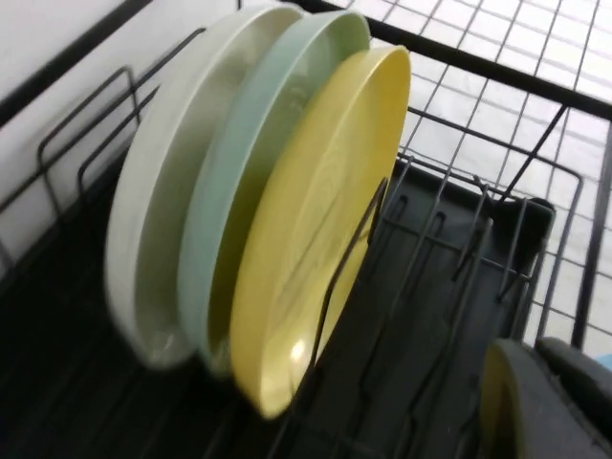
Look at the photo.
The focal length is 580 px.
What is the distance between the camera and the spot at pixel (311,150)?
A: 14 in
B: 9 in
Answer: B
Find how much deeper the spot at pixel (426,363) is than the spot at pixel (512,349) in this image.
A: 10 in
B: 18 in
Answer: A
Estimate how far the spot at pixel (535,367) lies from the spot at pixel (289,62) in the physical scene.
A: 24 in
B: 13 in
C: 45 in
D: 7 in
Answer: D
Estimate the true distance between the spot at pixel (62,57) and the spot at pixel (426,363).
A: 5 in
B: 12 in
Answer: B
How much distance separates the camera from the spot at pixel (72,303)?
A: 8 in
B: 15 in
Answer: B
Now find how far the spot at pixel (311,150) is from the spot at pixel (512,349).
A: 5 in
B: 10 in
Answer: A
From the camera's viewpoint, is the spot at pixel (289,62) closer in than the spot at pixel (535,367)?
A: Yes
B: No
Answer: B
What distance is the spot at pixel (62,57) from the camera at?
A: 14 in
B: 9 in
Answer: A
